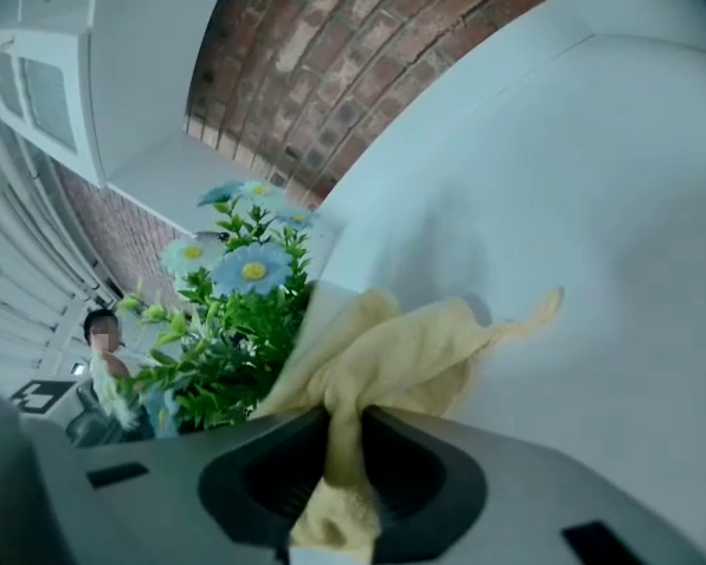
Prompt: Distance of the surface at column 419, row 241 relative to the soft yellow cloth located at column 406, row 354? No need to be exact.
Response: ~6 in

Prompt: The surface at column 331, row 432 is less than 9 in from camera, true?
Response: Yes

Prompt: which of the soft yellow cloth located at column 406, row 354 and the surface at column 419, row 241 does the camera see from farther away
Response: The surface at column 419, row 241

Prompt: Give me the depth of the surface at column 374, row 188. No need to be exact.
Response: ~18 in

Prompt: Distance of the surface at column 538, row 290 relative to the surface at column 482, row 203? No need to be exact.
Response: ~4 in

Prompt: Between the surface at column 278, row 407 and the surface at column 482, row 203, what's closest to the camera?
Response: The surface at column 278, row 407

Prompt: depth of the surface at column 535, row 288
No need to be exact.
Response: ~4 in

